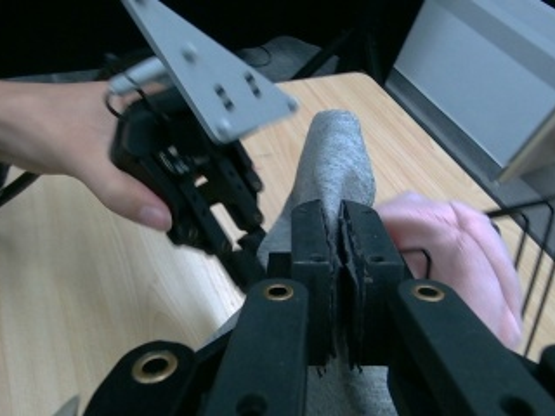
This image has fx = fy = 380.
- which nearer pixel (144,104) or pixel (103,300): Pixel (144,104).
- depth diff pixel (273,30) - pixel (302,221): 1.527 m.
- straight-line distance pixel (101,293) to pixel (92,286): 0.011 m.
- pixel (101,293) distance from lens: 0.358 m.
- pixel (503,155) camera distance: 1.422 m.
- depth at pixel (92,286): 0.360 m.
